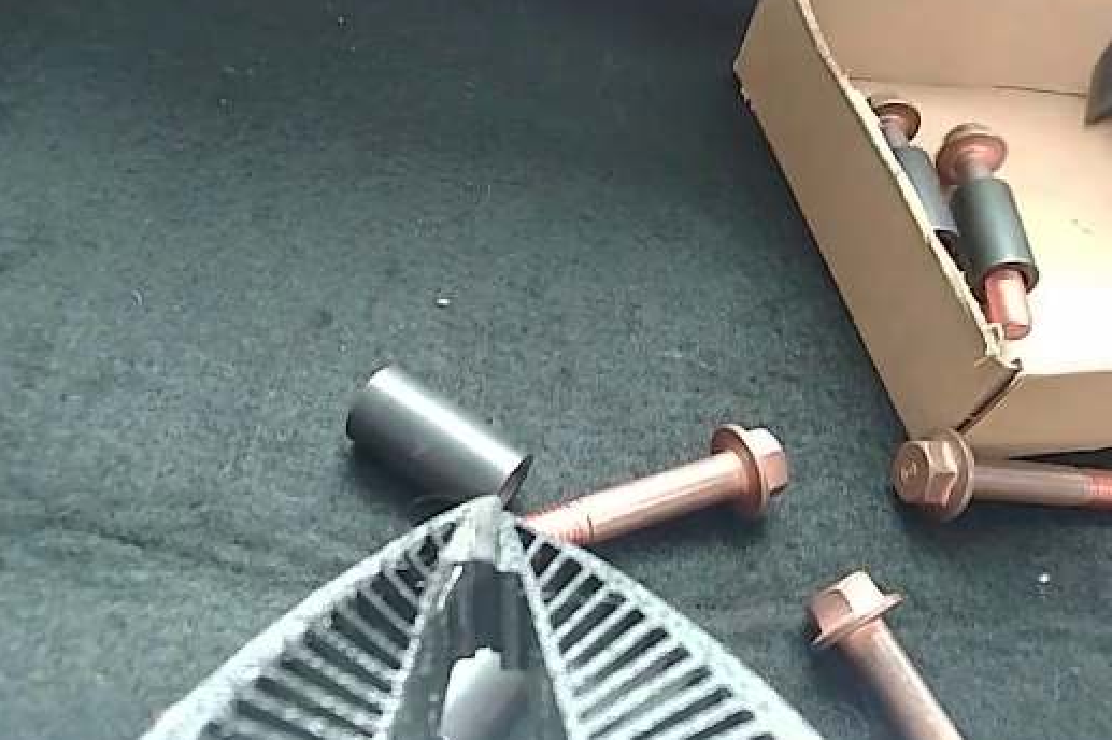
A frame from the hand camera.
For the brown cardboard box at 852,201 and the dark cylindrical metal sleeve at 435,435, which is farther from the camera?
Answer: brown cardboard box
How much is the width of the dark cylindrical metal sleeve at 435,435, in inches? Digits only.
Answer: 0.7
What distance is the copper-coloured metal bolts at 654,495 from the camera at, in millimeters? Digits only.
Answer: 188
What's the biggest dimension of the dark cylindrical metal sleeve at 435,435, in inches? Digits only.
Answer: 1.3
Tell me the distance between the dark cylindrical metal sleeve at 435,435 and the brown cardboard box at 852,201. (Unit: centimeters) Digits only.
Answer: 12.9
